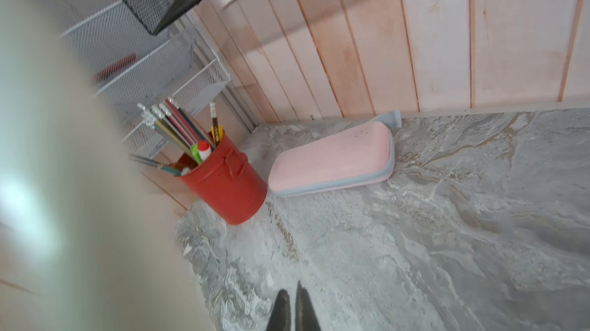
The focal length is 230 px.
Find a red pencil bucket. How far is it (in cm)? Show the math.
Pixel: (226, 183)
Edge pixels: (205, 160), (257, 211)
Apparent size = sqrt((257 - 205)^2 + (211 - 160)^2) = 73 px
True size ≈ 11.0 cm
Distance from the camera = focal length * true size / apparent size = 230 * 11.0 / 73 = 34.7 cm
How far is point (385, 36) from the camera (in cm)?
30.7
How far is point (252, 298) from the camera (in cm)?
26.7
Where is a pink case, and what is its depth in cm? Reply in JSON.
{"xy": [349, 159], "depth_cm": 28.0}
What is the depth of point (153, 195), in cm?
50.1
